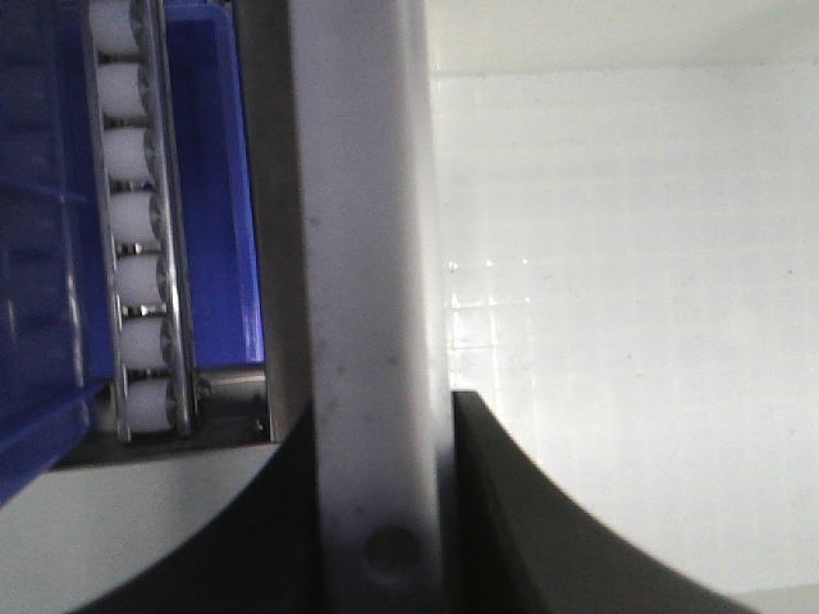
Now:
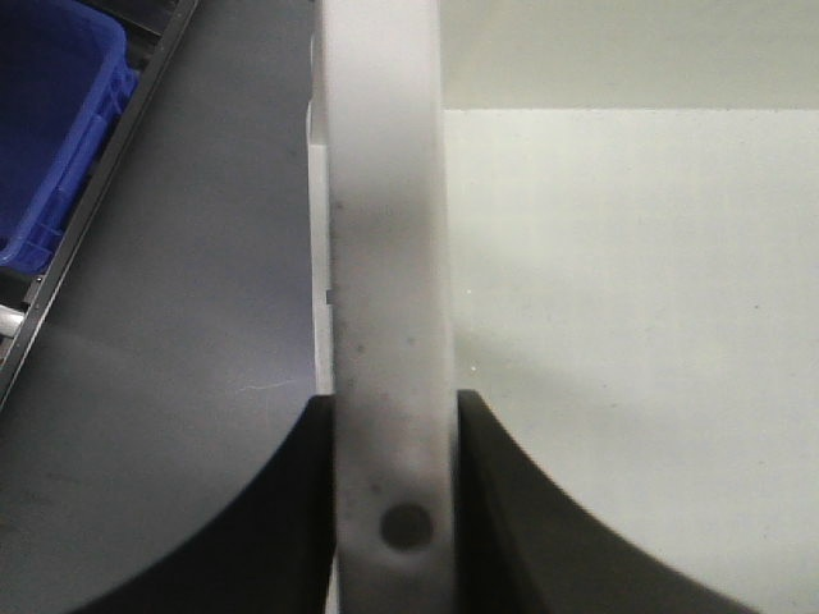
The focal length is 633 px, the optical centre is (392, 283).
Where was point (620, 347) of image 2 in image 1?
[639, 309]
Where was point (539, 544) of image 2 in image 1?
on the gripper
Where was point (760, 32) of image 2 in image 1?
out of view
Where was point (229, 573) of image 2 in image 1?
on the gripper
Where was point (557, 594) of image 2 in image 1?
on the gripper
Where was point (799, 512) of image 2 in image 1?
out of view
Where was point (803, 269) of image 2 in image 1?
out of view
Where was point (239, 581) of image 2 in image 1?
on the gripper
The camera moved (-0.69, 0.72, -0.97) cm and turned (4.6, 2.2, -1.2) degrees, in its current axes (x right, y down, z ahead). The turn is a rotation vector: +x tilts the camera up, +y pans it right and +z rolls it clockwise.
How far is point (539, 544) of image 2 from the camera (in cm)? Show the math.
Same point in image 1: it moves with the camera, so can't triangulate
Estimated depth ~ 7.2 cm
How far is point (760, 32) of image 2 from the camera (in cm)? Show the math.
Same point in image 1: out of view, so can't triangulate
Estimated depth ~ 28.4 cm
